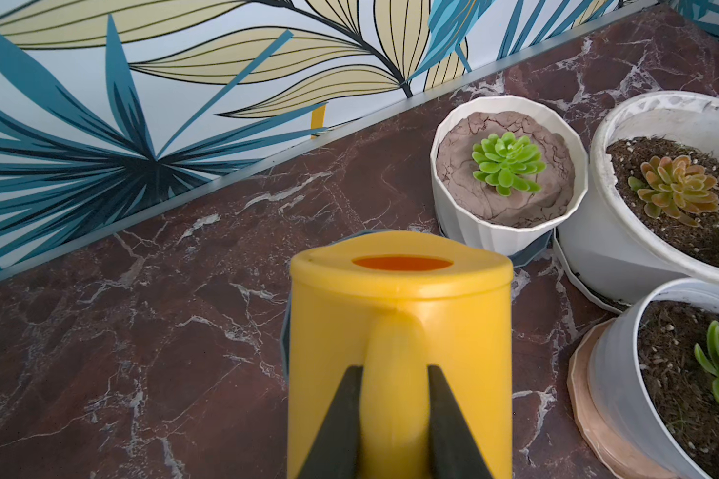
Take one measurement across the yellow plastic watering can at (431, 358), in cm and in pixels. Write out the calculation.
Real size ≈ 8.1 cm
Edge pixels: (289, 358), (511, 359)
Size in pixels = √((511 − 289)² + (359 − 358)²) = 222 px
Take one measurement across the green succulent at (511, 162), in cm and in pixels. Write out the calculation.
Real size ≈ 5.6 cm
Edge pixels: (479, 167), (540, 159)
Size in pixels = √((540 − 479)² + (167 − 159)²) = 62 px
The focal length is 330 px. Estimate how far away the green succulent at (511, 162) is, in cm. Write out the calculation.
Depth = focal length × real size / size in pixels = 330 × 5.6 / 62 = 29.8 cm
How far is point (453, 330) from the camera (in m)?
0.10
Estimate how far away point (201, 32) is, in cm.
34.4
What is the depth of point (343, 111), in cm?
49.7
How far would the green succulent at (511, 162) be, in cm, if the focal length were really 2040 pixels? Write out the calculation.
Depth = focal length × real size / size in pixels = 2040 × 5.6 / 62 = 184.3 cm
